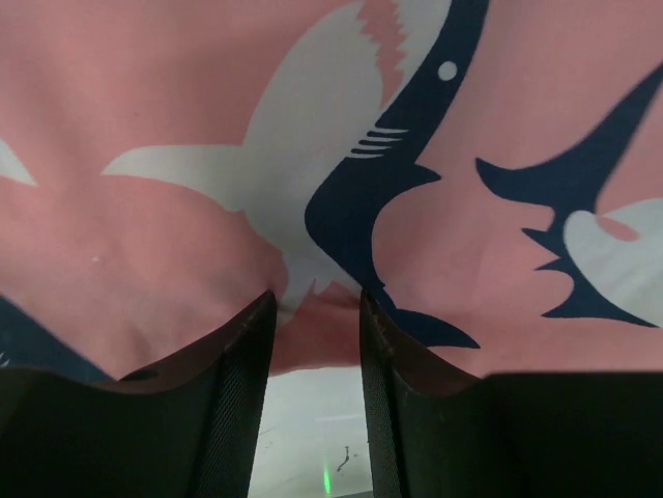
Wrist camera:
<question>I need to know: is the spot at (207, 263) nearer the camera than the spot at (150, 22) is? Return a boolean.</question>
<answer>False</answer>
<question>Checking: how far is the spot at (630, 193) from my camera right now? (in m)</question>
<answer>0.124m.</answer>
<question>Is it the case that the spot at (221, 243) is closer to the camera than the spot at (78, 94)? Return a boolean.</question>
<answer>False</answer>
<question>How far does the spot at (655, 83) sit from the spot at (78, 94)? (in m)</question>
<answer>0.145m.</answer>
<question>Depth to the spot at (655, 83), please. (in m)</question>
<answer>0.102m.</answer>
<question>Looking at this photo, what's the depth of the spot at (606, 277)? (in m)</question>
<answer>0.148m.</answer>
